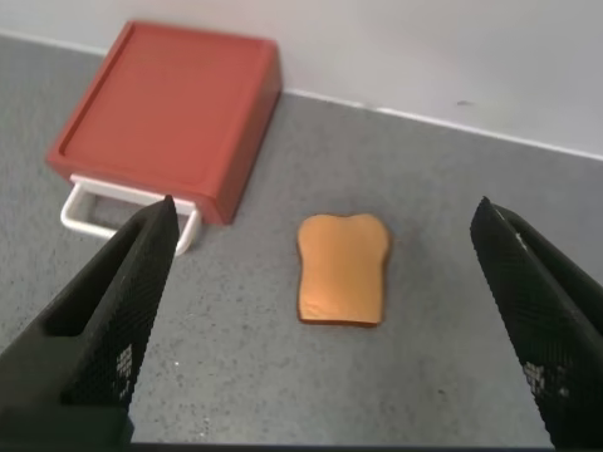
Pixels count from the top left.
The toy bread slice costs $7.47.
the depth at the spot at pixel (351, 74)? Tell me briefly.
Roughly 48 centimeters from the viewpoint.
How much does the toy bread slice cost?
The toy bread slice costs $7.47.
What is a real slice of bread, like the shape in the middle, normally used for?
Eating, such as in toast or sandwiches
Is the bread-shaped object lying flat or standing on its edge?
It is lying flat.
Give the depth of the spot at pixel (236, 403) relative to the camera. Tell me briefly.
Roughly 39 centimeters from the viewpoint.
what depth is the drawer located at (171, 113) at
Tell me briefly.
44 centimeters from the camera.
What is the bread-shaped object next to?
A red drawer
